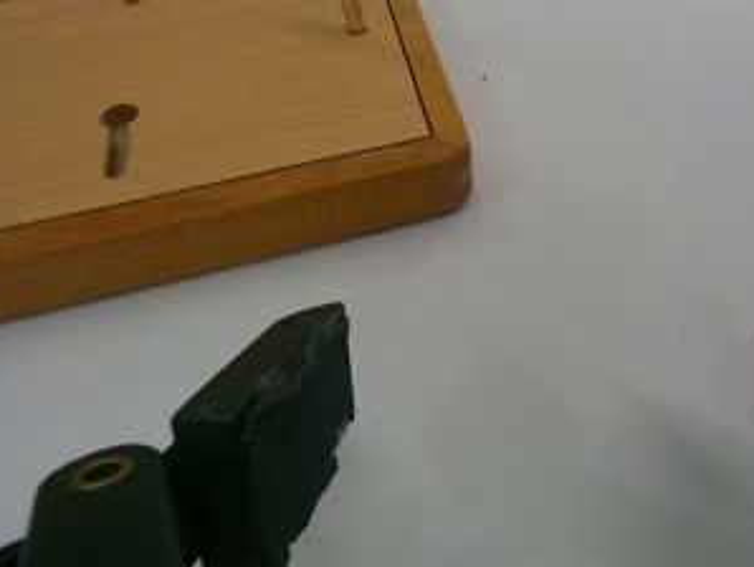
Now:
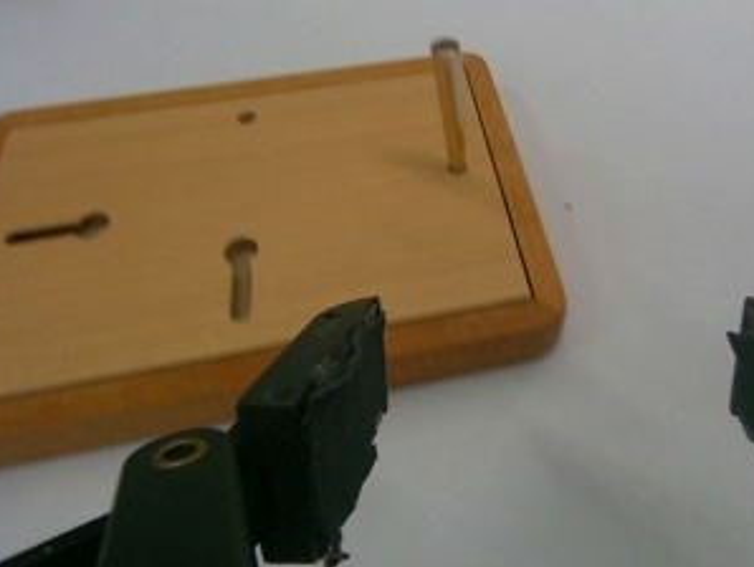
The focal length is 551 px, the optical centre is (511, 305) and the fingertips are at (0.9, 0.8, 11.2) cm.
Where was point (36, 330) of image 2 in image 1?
out of view
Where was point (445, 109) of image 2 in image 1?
out of view
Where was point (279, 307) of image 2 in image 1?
[158, 162]
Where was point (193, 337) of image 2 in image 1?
[61, 195]
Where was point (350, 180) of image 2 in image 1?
[241, 48]
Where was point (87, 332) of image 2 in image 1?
out of view
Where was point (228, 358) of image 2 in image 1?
[98, 210]
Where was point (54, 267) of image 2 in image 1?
out of view
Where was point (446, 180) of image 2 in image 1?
[344, 42]
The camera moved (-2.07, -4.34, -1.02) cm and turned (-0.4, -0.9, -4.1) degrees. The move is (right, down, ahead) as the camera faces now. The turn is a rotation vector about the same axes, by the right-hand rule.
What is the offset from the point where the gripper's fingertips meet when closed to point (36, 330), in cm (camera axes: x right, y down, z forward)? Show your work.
Same point in image 1: out of view, so can't triangulate
Depth by eye: about 14.3 cm
Right of the camera: about -12.5 cm
Down from the camera: about 0.7 cm
Offset = (right, down, depth) - fingertips = (-12.5, 0.7, 14.3) - (0.9, 0.8, 11.2) = (-13.4, -0.1, 3.1) cm
Would closing now pinch that exact spot? no
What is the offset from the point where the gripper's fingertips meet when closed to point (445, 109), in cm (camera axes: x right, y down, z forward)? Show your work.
Same point in image 1: out of view, so can't triangulate
Depth by eye: about 16.5 cm
Right of the camera = (x - centre x) * depth / focal length = (445 - 511) * 16.5 / 551 = -2.0 cm
Down from the camera = (y - centre y) * depth / focal length = (109 - 305) * 16.5 / 551 = -5.9 cm
Offset = (right, down, depth) - fingertips = (-2.0, -5.9, 16.5) - (0.9, 0.8, 11.2) = (-2.9, -6.7, 5.3) cm
Would closing now pinch that exact spot? no
